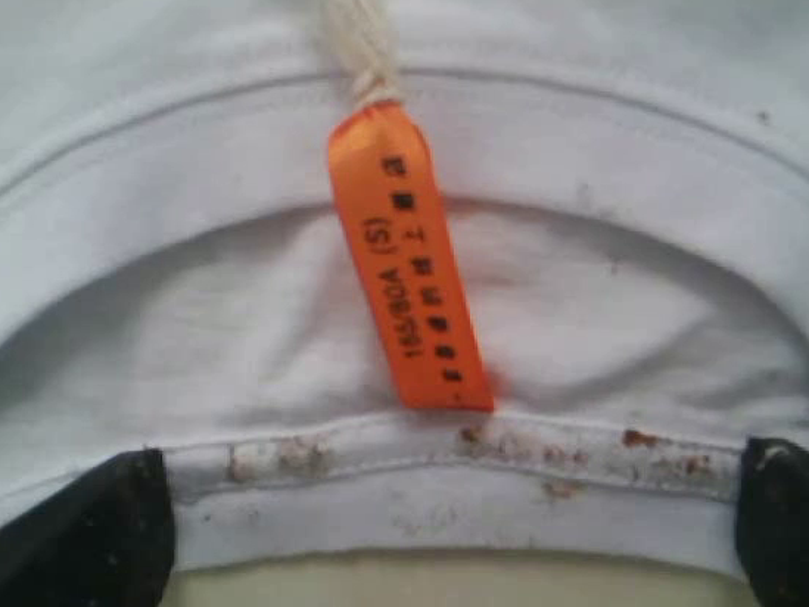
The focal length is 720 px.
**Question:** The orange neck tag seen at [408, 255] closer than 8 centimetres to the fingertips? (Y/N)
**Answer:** Y

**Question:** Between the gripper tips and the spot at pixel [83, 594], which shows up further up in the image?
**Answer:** the gripper tips

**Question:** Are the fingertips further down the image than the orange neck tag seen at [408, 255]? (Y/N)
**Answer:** Y

